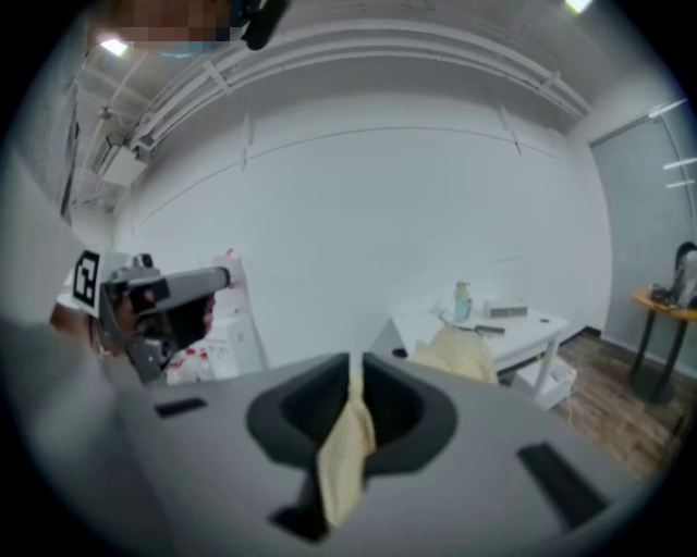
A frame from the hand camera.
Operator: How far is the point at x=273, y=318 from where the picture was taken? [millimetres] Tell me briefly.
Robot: The distance from the camera to the point at x=273, y=318 is 1196 millimeters.
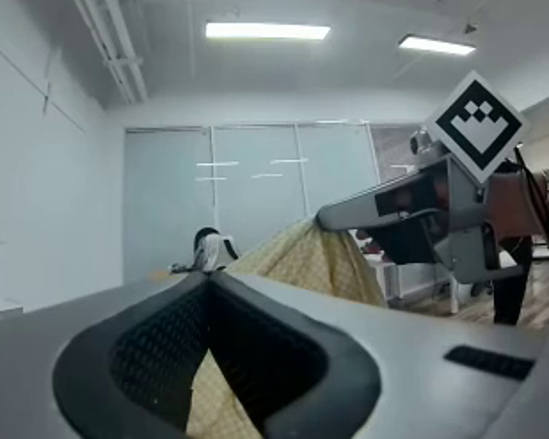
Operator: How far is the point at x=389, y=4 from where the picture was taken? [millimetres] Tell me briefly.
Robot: The distance from the camera to the point at x=389, y=4 is 2730 millimeters.
